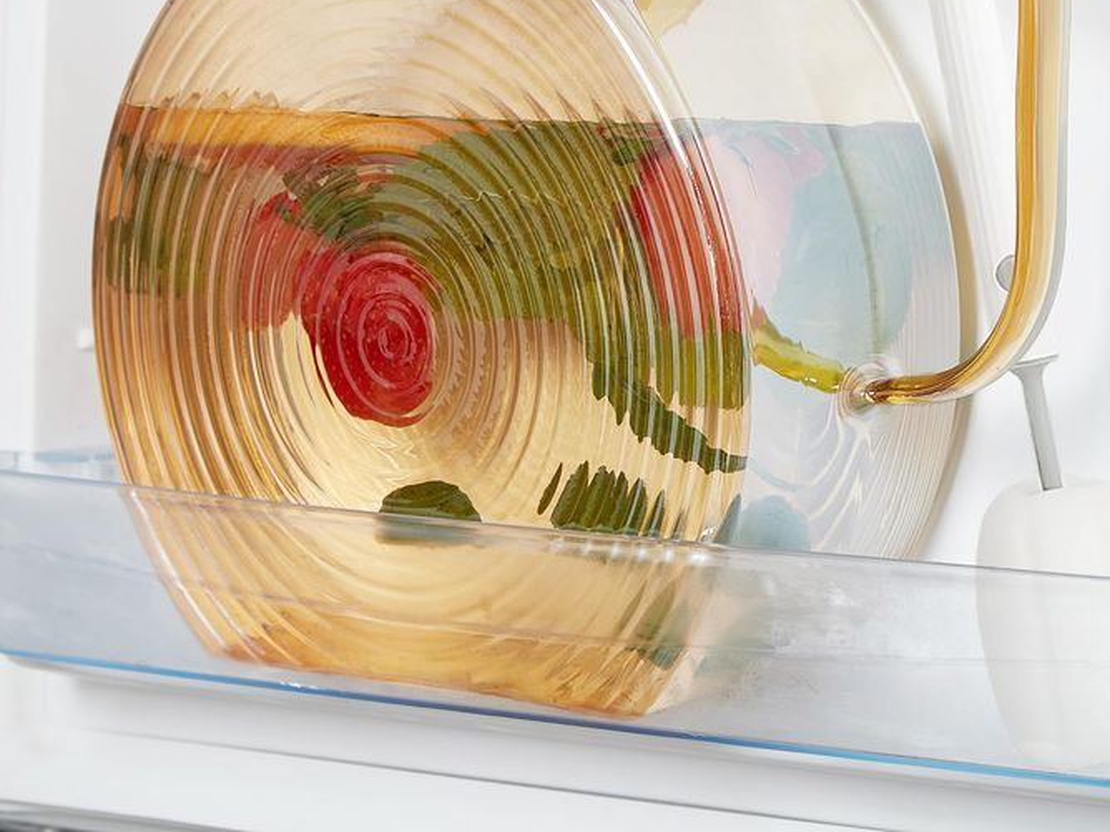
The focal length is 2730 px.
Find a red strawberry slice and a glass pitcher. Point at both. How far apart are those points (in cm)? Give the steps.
Red strawberry slice: pixel (685, 244), depth ≈ 57.4 cm
Glass pitcher: pixel (544, 196), depth ≈ 58.6 cm
Offset across the image ≈ 3.2 cm
Depth offset = 58.6 − 57.4 = 1.2 cm
Total distance = √(offset across the image² + depth offset²) = √(3.2² + 1.2²) = 3.4 cm
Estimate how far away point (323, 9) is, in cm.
60.9
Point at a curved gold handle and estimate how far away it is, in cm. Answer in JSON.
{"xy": [1031, 90], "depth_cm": 59.7}
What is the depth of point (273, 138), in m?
0.62
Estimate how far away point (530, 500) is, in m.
0.60
